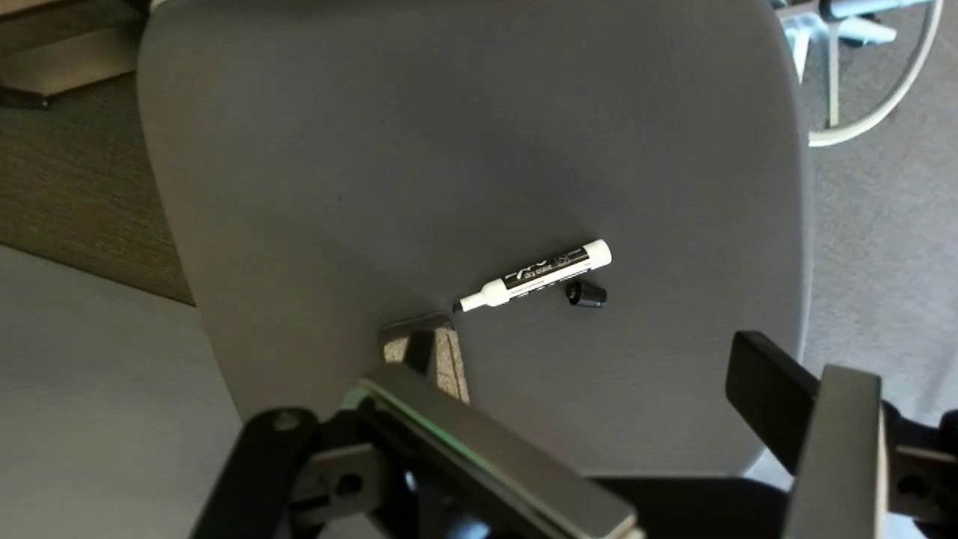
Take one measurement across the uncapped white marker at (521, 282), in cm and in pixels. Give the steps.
Actual size ~ 12.2 cm
Edges: (453, 308), (609, 249)
Size in pixels = sqrt((609 - 453)**2 + (308 - 249)**2) = 167 px
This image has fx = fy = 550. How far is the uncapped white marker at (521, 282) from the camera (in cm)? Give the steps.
Distance = focal length * actual size / size in pixels = 550 * 12.2 / 167 = 40.2 cm
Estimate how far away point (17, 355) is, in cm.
68.4
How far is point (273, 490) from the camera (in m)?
0.084
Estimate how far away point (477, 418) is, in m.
0.099
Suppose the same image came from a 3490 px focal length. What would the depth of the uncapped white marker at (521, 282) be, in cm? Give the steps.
Distance = focal length * actual size / size in pixels = 3490 * 12.2 / 167 = 255.0 cm
